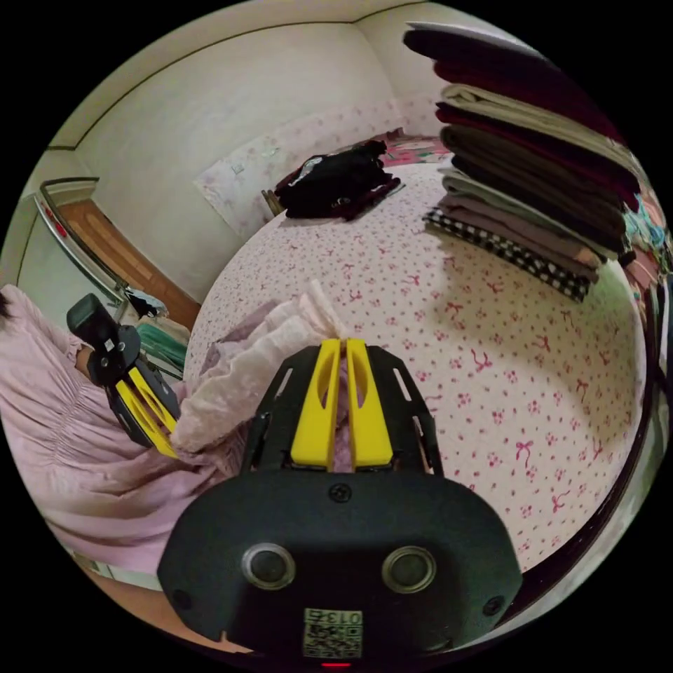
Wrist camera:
The camera is separated from pixel (261, 241) by 779 mm.
Taking depth into account, pixel (511, 383) and pixel (418, 493) are 282 mm apart.
From where the picture was taken, pixel (261, 237) is about 810 mm away.
In camera coordinates, pixel (511, 383) has a depth of 211 mm.
